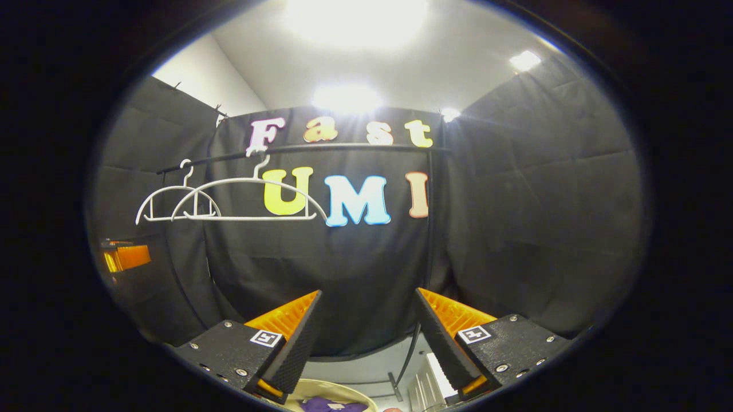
sensor-to-point at (343, 277) distance = 92.0 cm.
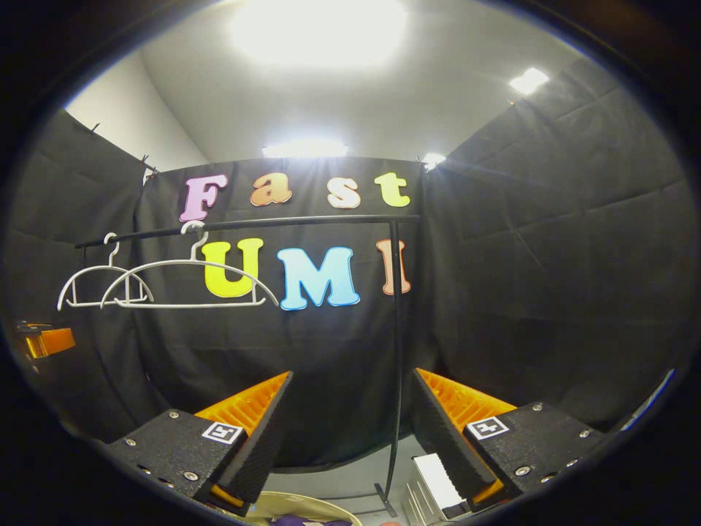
sensor-to-point at (294, 161) distance = 124.6 cm.
